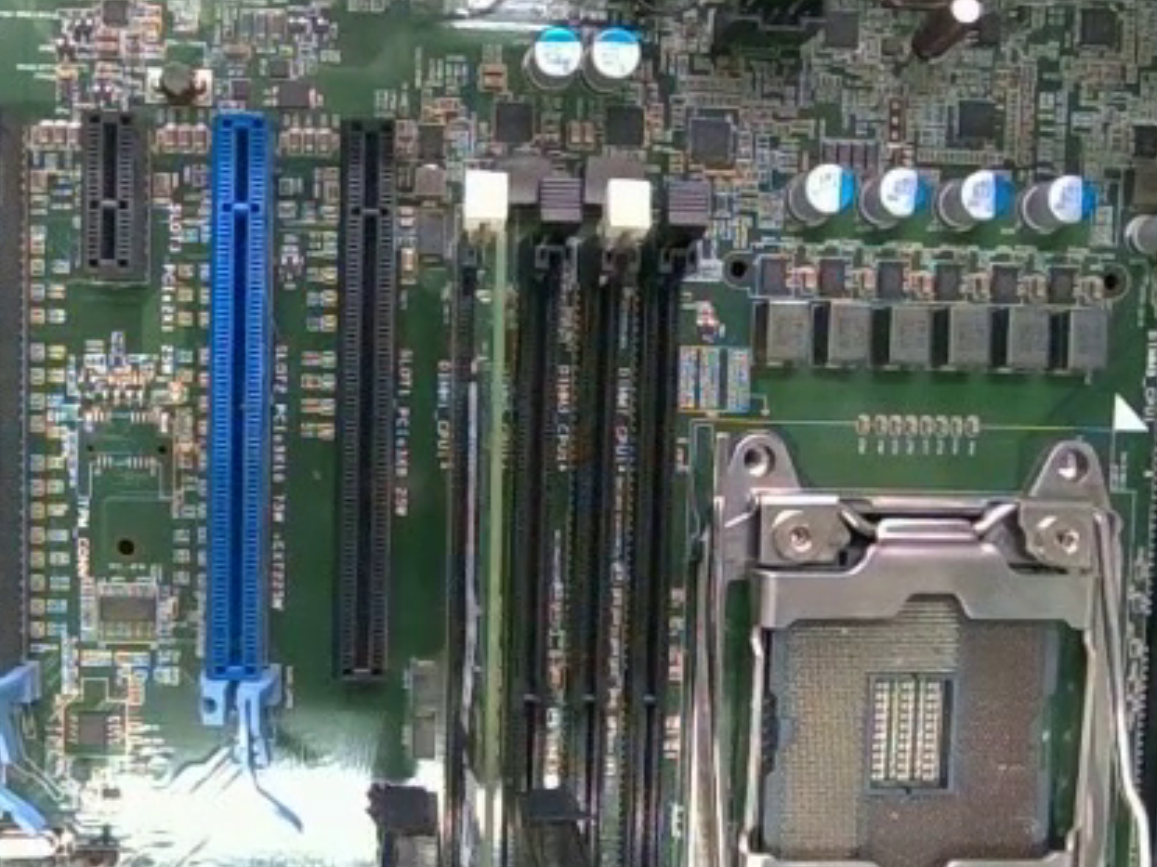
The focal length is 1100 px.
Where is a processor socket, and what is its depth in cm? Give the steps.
Position in the image: (932, 717)
Edges: (734, 713), (1124, 713)
Apparent span = 1124 - 734 = 390 px
Physical span ≈ 6.9 cm
Depth = focal length · physical span / apparent span = 1100 · 6.9 / 390 = 19.5 cm
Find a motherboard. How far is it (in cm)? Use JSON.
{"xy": [221, 380], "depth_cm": 17.9}
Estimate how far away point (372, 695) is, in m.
0.189
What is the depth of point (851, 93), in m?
0.187
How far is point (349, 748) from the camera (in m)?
0.189
